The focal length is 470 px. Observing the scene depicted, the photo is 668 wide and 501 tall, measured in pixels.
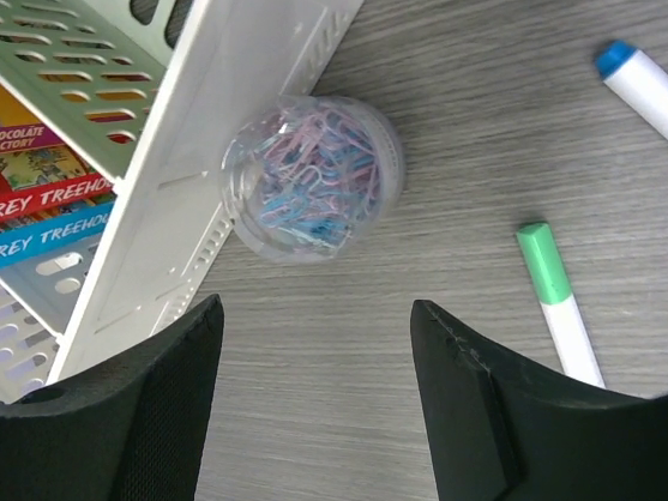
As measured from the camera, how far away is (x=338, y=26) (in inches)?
7.17

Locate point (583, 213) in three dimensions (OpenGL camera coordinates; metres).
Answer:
(0.095, 0.014, -0.178)

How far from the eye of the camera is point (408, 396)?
9.28 inches

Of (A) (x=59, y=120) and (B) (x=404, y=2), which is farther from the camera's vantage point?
(B) (x=404, y=2)

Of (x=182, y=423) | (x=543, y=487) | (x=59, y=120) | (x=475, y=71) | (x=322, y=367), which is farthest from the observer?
(x=322, y=367)

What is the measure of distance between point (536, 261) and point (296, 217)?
94 mm

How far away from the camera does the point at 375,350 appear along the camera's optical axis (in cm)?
23.5

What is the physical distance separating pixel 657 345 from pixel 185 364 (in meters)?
0.177

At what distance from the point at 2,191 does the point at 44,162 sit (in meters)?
0.022

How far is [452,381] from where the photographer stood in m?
0.103

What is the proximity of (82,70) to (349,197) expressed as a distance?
11.8 centimetres

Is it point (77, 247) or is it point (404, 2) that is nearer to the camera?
point (404, 2)

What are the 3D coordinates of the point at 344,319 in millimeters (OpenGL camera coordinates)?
(5, -34, -236)

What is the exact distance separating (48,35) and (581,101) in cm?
20.9

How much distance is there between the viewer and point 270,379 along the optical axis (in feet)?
0.885

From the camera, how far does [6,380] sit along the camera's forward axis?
0.240 m

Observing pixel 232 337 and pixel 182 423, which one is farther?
pixel 232 337

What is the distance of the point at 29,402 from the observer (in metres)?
0.070

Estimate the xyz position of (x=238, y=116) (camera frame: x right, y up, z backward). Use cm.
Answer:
(-3.4, 4.8, -16.8)

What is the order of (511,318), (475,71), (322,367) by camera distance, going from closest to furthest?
1. (475,71)
2. (511,318)
3. (322,367)

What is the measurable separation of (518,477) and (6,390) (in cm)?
25.8

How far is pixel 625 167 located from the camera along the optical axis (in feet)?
0.549

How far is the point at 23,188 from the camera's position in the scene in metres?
0.165
